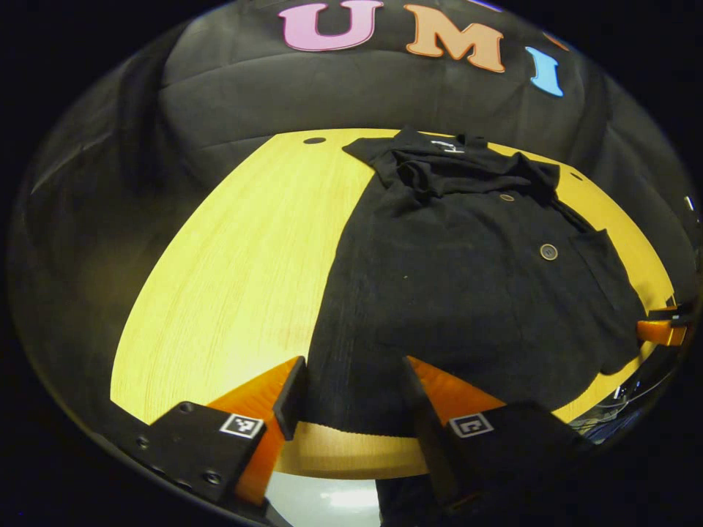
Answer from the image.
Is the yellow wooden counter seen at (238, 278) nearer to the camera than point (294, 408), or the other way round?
Point (294, 408).
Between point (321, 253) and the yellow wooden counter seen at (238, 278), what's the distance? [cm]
Roughly 7.8 cm.
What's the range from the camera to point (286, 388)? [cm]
Roughly 9.7 cm.
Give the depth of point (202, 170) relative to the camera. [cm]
Roughly 61.9 cm.
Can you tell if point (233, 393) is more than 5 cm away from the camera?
Yes.
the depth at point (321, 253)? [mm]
Roughly 204 mm.
